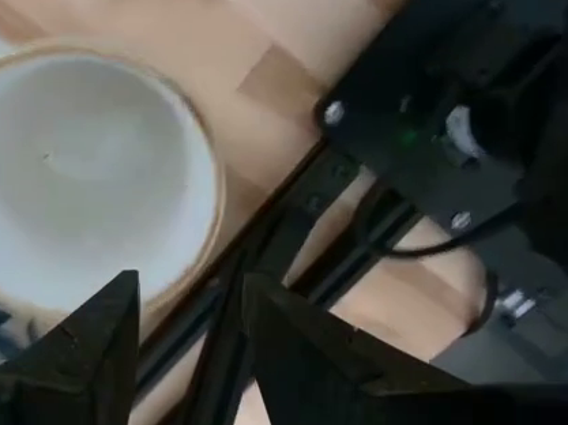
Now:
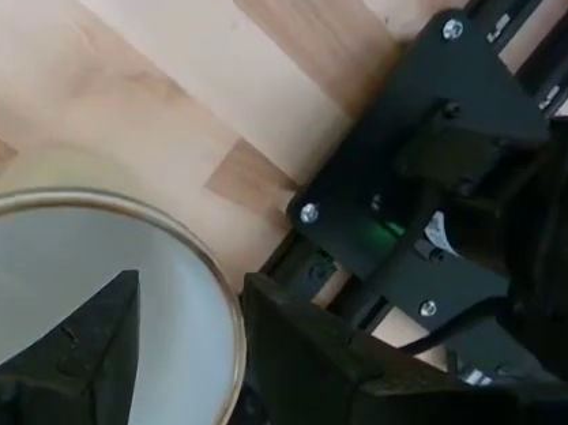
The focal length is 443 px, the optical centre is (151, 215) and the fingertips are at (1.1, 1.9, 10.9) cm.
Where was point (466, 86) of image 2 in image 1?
out of view
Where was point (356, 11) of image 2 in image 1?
out of view
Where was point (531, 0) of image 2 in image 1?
out of view
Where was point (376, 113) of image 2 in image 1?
[410, 9]
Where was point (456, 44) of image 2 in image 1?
out of view
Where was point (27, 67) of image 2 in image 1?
out of view
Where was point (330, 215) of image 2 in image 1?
[357, 118]
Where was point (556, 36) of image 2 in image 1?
out of view
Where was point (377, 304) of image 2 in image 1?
[406, 213]
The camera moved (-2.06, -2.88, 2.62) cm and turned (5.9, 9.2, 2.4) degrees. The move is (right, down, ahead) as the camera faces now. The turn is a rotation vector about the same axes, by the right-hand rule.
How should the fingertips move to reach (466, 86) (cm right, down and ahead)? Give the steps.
Match in image 1: out of view, so can't triangulate
Estimated depth ≈ 20.0 cm
Right of the camera ≈ 14.4 cm
Down from the camera ≈ -5.9 cm
From the fingertips = (right, down, depth) - fingertips = (14.4, -5.9, 20.0) - (1.1, 1.9, 10.9) = (13.3, -7.8, 9.1) cm
Between the fingers? no
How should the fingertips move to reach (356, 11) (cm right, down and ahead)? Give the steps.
Match in image 1: out of view, so can't triangulate
Estimated depth ≈ 19.8 cm
Right of the camera = (x - centre x) × depth / focal length = (356 - 151) × 19.8 / 443 = 9.2 cm
Down from the camera = (y - centre y) × depth / focal length = (11 - 215) × 19.8 / 443 = -9.1 cm
From the fingertips = (right, down, depth) - fingertips = (9.2, -9.1, 19.8) - (1.1, 1.9, 10.9) = (8.1, -11.0, 8.9) cm
Between the fingers? no
